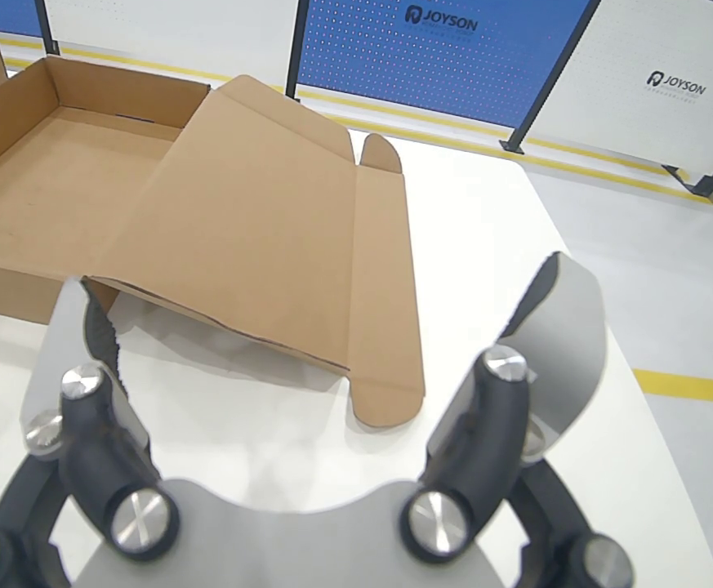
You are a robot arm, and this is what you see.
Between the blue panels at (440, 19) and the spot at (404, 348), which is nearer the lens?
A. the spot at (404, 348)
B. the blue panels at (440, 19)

A.

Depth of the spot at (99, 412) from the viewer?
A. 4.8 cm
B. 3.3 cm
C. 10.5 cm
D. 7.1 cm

D.

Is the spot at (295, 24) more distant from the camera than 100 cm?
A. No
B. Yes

B.

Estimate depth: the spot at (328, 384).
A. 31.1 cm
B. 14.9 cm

A.

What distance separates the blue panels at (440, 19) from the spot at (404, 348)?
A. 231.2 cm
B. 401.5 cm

A.

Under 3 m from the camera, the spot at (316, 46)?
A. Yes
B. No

A.

